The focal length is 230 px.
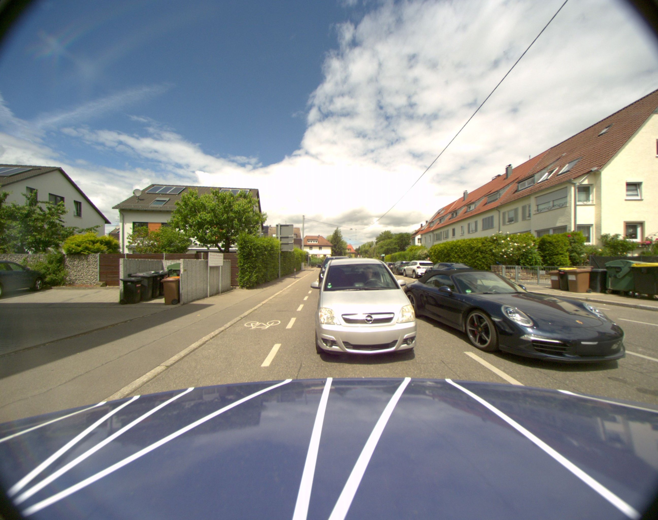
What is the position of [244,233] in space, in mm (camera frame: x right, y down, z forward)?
(-5218, -1778, 13967)

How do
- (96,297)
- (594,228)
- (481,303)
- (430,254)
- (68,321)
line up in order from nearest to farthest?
(481,303), (68,321), (96,297), (594,228), (430,254)

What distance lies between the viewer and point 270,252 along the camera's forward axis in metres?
15.8

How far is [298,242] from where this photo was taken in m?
56.6

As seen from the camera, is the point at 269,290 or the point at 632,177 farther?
the point at 632,177

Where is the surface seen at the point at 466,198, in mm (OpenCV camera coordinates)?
(24473, -11558, 41482)

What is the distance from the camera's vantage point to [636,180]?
16154 mm

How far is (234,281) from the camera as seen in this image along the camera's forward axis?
42.0 ft

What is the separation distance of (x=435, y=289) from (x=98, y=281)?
669 inches

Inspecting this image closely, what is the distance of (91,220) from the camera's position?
26.4 metres

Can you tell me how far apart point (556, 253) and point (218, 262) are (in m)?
21.0

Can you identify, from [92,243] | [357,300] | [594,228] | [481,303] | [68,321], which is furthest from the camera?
[594,228]

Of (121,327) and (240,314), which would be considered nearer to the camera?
(121,327)

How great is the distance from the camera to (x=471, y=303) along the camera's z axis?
4.28 meters

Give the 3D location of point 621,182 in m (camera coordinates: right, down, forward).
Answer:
(20.44, -5.59, 16.23)

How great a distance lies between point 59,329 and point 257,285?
8742mm

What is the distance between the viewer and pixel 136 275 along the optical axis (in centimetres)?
935

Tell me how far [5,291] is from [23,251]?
1217cm

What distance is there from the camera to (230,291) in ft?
39.4

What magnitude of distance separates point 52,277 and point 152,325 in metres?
12.0

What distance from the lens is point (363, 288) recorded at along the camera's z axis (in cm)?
524

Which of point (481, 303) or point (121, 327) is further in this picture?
point (121, 327)

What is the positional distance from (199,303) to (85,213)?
2846cm
